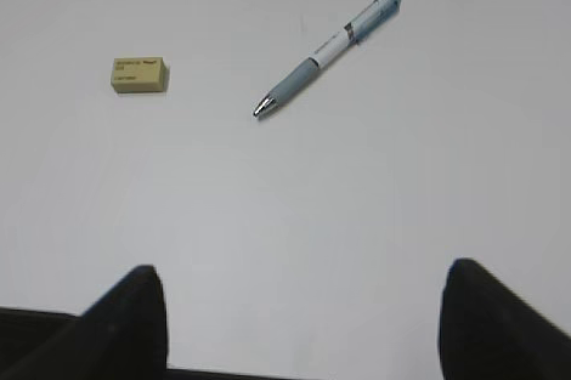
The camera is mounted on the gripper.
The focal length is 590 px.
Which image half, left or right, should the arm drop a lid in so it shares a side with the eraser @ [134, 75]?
left

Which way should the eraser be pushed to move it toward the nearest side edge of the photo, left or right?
left

